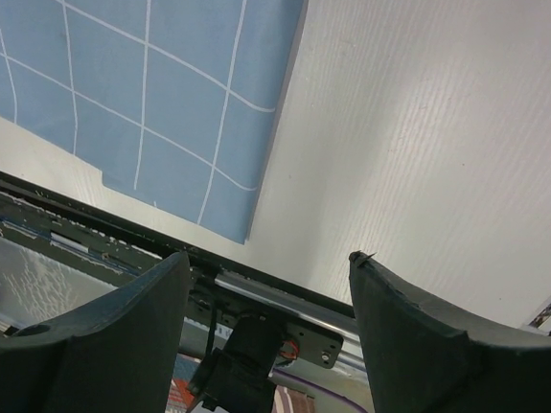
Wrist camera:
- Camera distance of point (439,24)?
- About 226 mm.
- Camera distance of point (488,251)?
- About 303 mm.
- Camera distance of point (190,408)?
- About 344 mm.
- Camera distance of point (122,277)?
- About 545 mm.
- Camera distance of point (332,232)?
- About 352 mm.
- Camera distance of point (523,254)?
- About 294 mm.
